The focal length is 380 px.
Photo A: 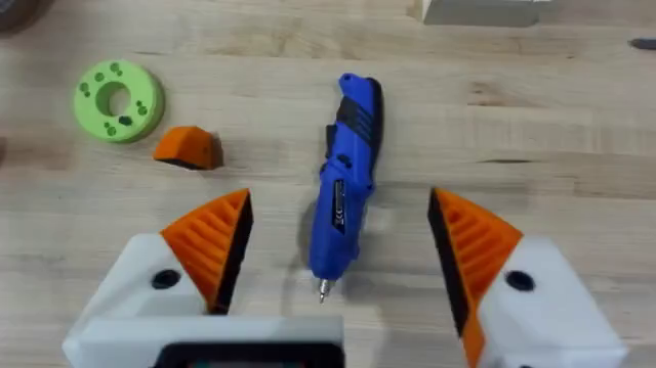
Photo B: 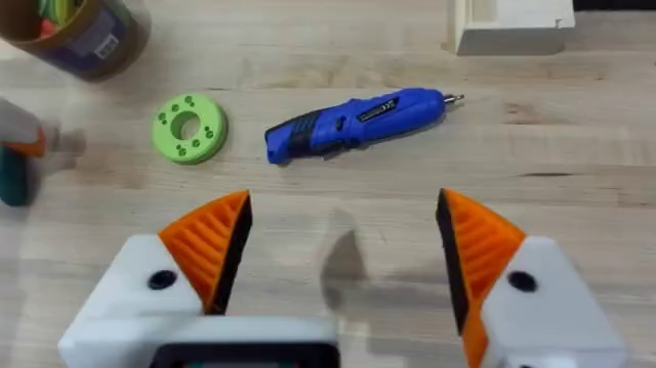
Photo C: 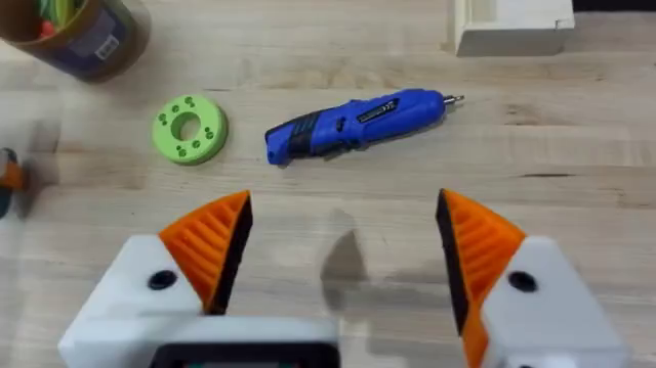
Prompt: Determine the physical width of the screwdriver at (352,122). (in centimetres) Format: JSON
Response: {"estimate_cm": 5.1}

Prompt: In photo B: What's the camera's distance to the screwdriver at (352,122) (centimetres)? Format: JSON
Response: {"estimate_cm": 40.3}

